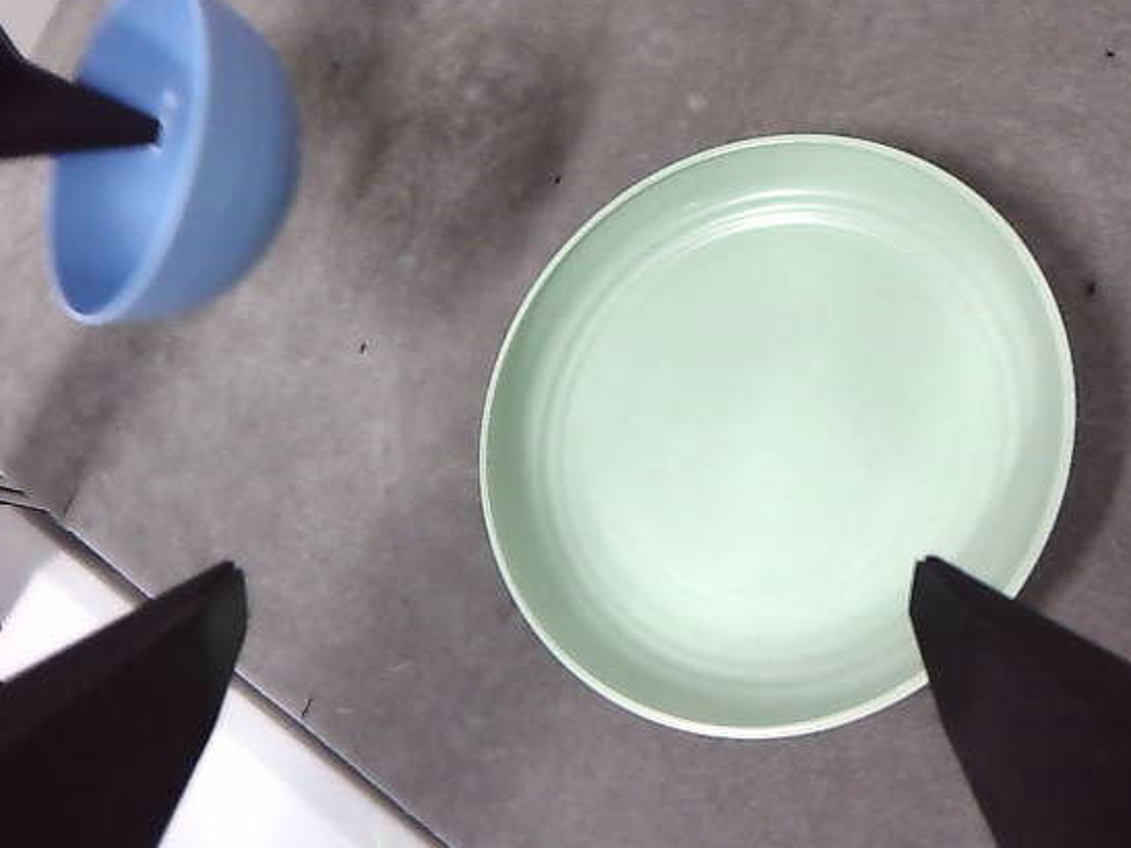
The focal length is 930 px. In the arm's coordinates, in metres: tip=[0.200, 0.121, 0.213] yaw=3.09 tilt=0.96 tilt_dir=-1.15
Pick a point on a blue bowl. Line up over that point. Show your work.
Blue bowl: pixel (156, 46)
Going straight down, the gripper lands at: (939, 717)
Offset right in the picture ≈ -0.226 m
Offset up in the picture ≈ 0.245 m
Picture right, in the arm's axes = (cos(yaw), sin(yaw)) = (cos(3.09), sin(3.09)) = (-0.999, 0.052)
Picture up, in the arm's axes = (-sin(yaw), cos(yaw)) = (-0.052, -0.999)
Move = offset right × picture right + offset up × picture up = -0.226 × (-0.999, 0.052) + 0.245 × (-0.052, -0.999) = (0.213, -0.257) m
Target = tip + move = (0.200, 0.121) + (0.213, -0.257) = (0.413, -0.136) m
Distance to move = √(0.213² + (-0.257)²) = 0.334 m
Lined up before moving (within 0.02 m)? 0.334 ≥ 0.02, so no
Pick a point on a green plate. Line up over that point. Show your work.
Green plate: pixel (780, 383)
Going straight down, the gripper lands at: (939, 717)
Offset right in the picture ≈ -0.033 m
Offset up in the picture ≈ 0.108 m
Picture right, in the arm's axes = (cos(yaw), sin(yaw)) = (cos(3.09), sin(3.09)) = (-0.999, 0.052)
Picture up, in the arm's axes = (-sin(yaw), cos(yaw)) = (-0.052, -0.999)
Move = offset right × picture right + offset up × picture up = -0.033 × (-0.999, 0.052) + 0.108 × (-0.052, -0.999) = (0.027, -0.110) m
Target = tip + move = (0.200, 0.121) + (0.027, -0.110) = (0.227, 0.011) m
Distance to move = √(0.027² + (-0.110)²) = 0.113 m
Lined up before moving (within 0.02 m)? 0.113 ≥ 0.02, so no
